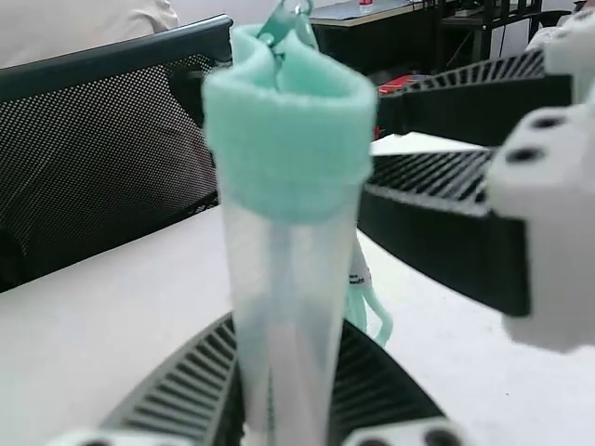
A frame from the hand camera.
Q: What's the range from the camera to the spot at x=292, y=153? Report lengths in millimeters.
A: 104
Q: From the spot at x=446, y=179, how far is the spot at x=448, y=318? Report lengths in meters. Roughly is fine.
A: 0.19
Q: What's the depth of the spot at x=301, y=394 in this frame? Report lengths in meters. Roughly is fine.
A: 0.13
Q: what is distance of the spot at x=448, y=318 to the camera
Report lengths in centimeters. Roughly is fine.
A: 25
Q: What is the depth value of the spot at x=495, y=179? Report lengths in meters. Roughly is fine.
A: 0.07
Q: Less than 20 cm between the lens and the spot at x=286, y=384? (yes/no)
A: yes
